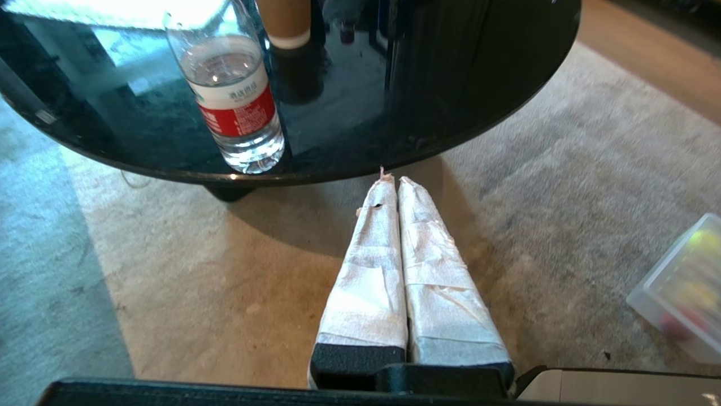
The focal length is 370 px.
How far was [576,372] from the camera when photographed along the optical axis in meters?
0.460

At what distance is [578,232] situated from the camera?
84.6cm

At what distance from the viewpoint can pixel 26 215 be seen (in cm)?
86.2

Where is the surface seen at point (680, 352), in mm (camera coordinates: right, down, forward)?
(628, 294, 710)

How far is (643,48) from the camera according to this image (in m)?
1.205

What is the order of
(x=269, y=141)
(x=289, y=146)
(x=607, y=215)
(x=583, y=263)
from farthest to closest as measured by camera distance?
(x=607, y=215), (x=583, y=263), (x=289, y=146), (x=269, y=141)

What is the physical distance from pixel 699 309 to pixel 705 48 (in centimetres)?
99.7

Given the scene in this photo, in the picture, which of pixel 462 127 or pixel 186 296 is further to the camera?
pixel 186 296

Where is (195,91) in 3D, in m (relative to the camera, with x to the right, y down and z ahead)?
(-0.131, -0.088, 0.289)

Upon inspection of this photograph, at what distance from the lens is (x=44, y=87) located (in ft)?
1.480

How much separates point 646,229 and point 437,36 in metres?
0.719

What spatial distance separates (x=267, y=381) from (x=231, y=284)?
8.48 inches

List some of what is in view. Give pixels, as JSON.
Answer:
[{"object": "clear box", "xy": [657, 288]}]

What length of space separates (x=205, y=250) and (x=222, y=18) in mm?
659

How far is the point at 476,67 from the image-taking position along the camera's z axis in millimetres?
479

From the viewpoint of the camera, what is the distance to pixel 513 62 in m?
0.484

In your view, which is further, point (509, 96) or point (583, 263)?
point (583, 263)

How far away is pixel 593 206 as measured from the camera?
0.882 meters
